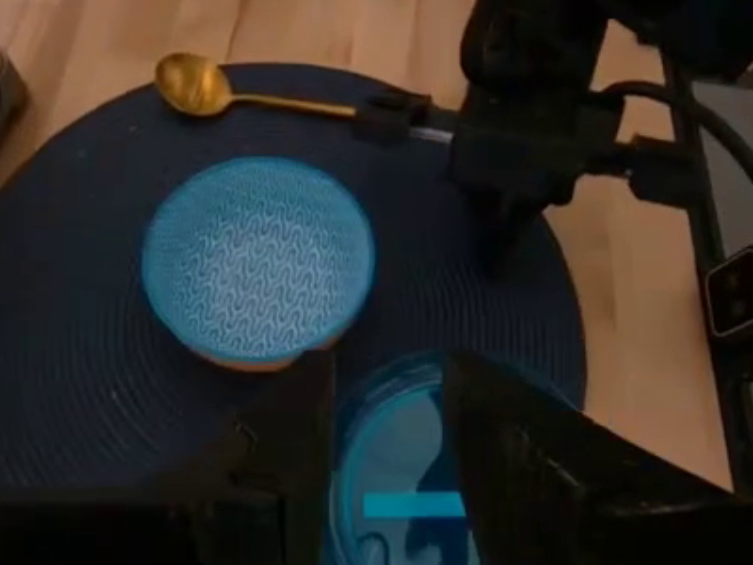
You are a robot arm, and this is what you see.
Relative to the end effector, the gold spoon at pixel (192,85) falls on the left.
The z-distance from the camera to the gold spoon at pixel (192,85) is 410 mm.
In the wrist camera frame, the gripper points at the gold spoon at pixel (192,85) by going up.
